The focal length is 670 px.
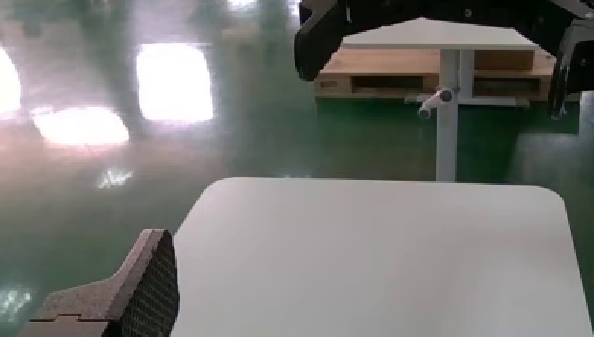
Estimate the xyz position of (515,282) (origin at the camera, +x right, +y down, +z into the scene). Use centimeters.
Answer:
(28.5, 14.9, 84.3)

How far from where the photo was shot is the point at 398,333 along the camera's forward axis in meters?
0.767

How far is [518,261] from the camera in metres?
0.881

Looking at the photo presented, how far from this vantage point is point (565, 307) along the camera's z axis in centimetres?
80.2

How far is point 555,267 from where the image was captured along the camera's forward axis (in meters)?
0.871

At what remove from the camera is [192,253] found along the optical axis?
89.6 cm

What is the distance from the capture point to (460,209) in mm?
995

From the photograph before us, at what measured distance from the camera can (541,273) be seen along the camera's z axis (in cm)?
85.8

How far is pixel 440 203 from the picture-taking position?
100.6 centimetres

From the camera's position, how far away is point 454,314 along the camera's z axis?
2.605ft
